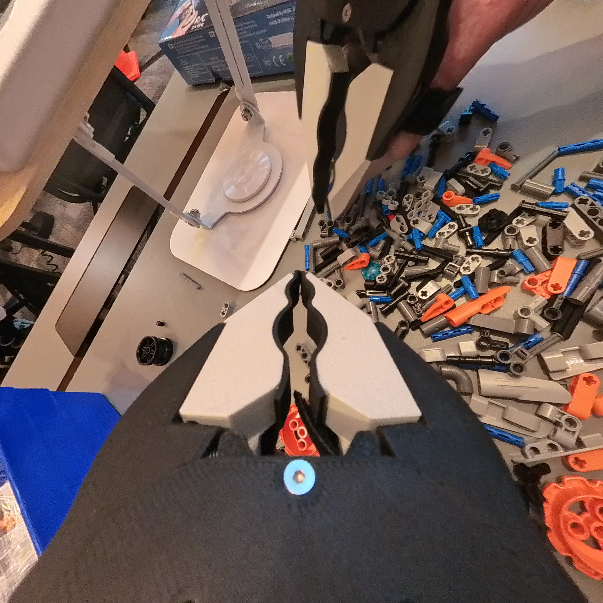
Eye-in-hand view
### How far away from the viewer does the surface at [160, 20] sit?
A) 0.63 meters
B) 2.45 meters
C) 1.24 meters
B

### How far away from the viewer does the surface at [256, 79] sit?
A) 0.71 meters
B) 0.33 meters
B

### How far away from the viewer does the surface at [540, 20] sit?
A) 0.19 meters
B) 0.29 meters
A

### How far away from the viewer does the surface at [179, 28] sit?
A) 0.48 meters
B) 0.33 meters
B

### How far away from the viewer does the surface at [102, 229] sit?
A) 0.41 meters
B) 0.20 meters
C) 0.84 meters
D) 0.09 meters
A

